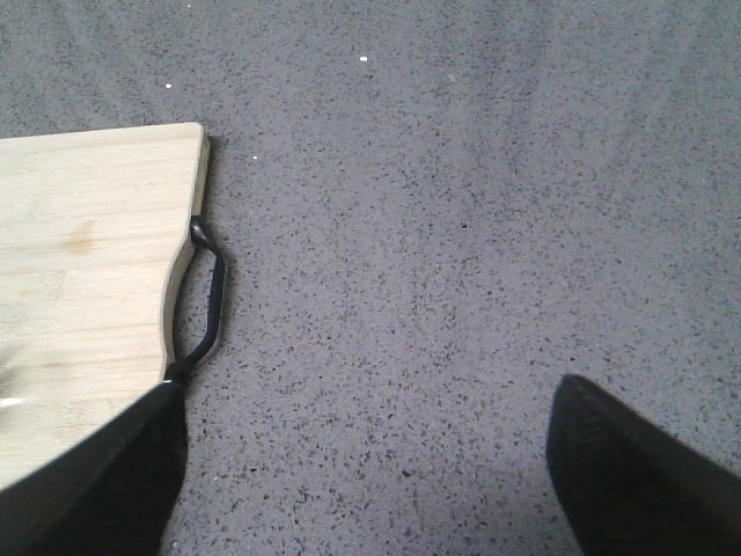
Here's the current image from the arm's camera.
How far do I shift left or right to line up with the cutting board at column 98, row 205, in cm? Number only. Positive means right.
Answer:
-16.7
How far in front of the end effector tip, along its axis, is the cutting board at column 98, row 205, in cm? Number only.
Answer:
24.7
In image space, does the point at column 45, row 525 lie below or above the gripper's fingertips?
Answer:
below
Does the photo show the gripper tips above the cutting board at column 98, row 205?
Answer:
no
